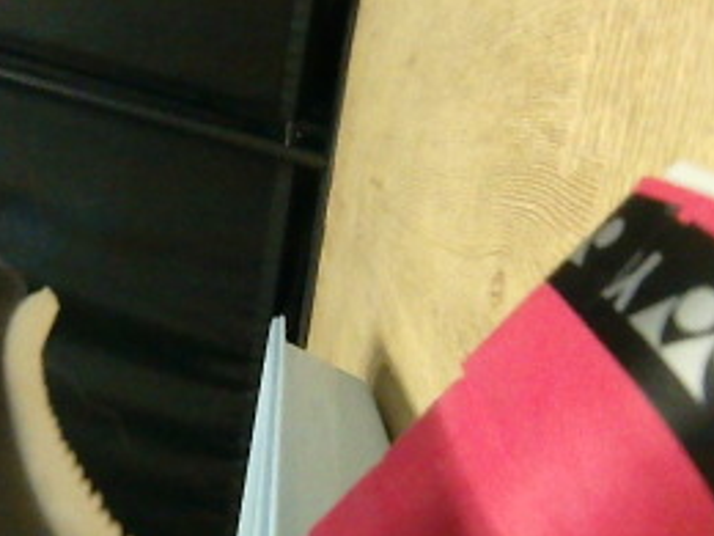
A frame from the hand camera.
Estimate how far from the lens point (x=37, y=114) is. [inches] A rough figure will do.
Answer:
30
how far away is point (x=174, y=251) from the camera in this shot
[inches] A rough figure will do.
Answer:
31
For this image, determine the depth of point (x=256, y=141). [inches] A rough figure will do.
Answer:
30
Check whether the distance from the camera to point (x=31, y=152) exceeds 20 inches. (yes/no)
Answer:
yes
